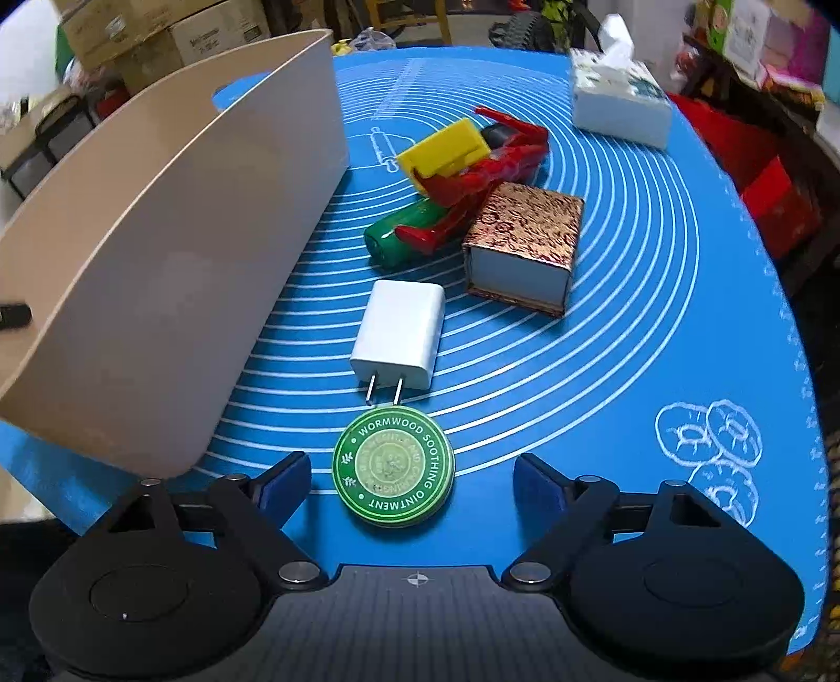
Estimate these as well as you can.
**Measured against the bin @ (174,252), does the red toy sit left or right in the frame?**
right

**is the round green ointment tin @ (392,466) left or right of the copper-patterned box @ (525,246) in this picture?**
left

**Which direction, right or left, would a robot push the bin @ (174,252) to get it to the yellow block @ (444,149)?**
right

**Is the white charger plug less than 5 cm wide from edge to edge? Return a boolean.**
true

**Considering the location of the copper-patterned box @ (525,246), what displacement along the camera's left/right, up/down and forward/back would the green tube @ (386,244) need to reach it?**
6.6 cm right / 1.0 cm down / 3.3 cm back

